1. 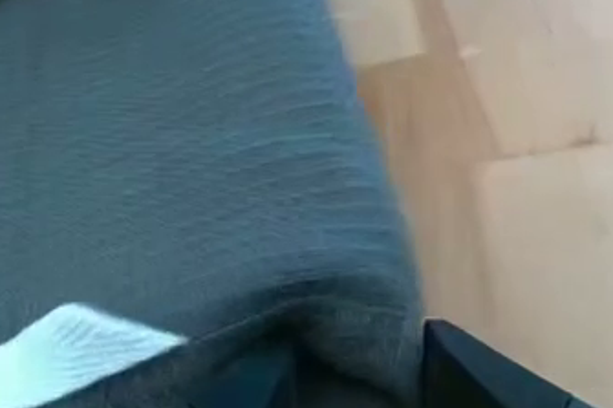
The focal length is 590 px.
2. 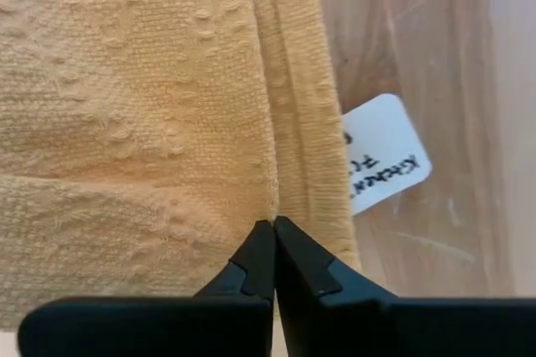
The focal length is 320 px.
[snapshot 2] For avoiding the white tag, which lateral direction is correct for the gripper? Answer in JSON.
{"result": "left"}
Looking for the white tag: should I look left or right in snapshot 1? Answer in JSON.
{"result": "left"}
